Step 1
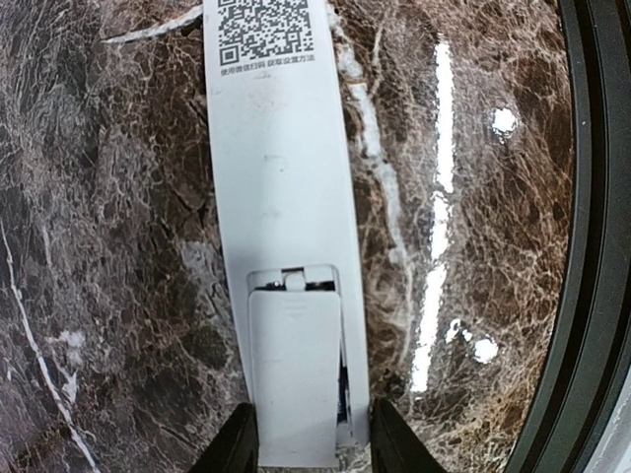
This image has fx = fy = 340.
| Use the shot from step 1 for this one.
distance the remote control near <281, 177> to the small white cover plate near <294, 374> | 52 mm |
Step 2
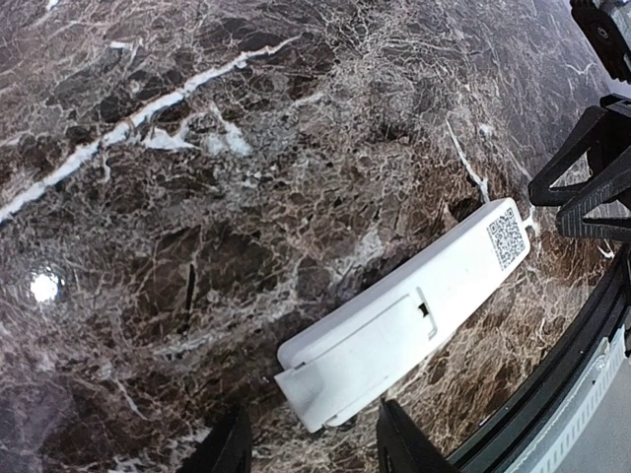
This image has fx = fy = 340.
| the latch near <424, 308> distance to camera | 132 mm |
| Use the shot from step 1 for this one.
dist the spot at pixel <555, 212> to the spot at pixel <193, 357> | 140 mm |
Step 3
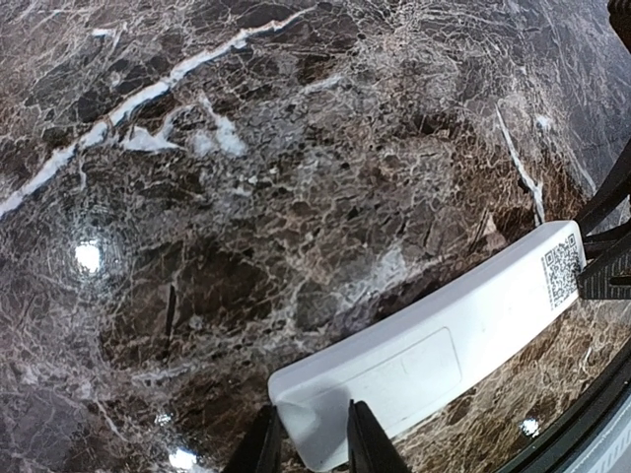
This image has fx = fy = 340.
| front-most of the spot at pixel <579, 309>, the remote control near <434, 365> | the remote control near <434, 365> |
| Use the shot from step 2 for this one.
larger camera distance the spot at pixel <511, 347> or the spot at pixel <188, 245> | the spot at pixel <511, 347> |
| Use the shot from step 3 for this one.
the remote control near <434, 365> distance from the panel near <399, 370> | 13 mm |
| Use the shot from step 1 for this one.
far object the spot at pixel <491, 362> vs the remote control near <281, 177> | the spot at pixel <491, 362> |
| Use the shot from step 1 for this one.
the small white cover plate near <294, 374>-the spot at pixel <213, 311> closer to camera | the small white cover plate near <294, 374> |
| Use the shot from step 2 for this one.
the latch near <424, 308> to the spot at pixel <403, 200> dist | 55 mm |
